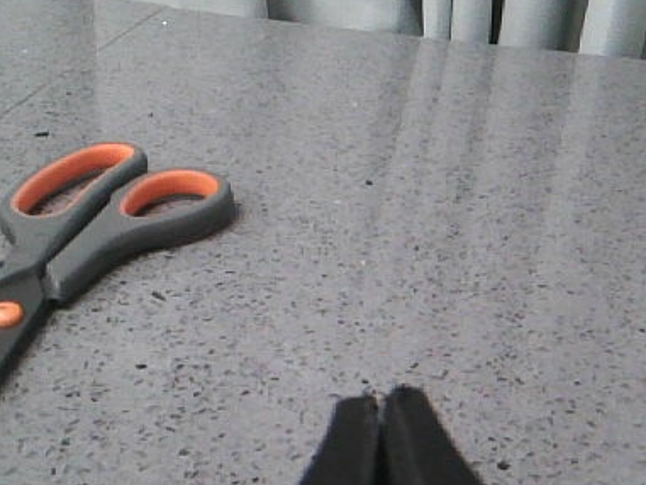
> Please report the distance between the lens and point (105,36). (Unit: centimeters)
It's 53.5 cm away.
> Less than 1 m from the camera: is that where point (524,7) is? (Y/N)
Y
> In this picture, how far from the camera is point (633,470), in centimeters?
The camera is 21.8 cm from point (633,470).
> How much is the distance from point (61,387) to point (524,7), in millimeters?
About 474 mm.
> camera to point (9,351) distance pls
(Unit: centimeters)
It's about 24.4 cm away.
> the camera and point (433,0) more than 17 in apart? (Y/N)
Y
